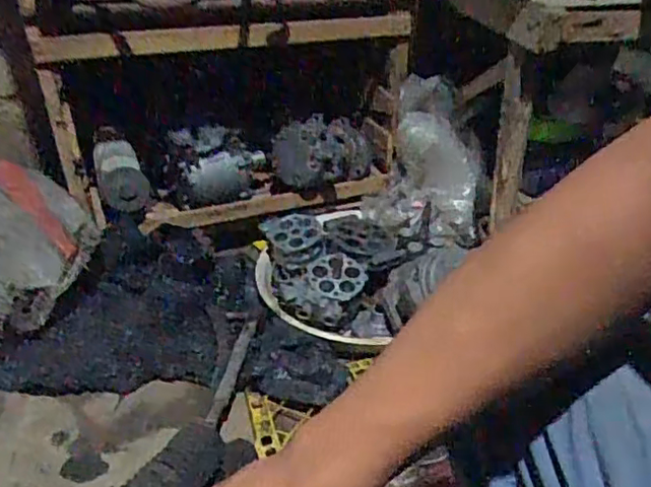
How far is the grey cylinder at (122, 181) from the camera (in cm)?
103.0
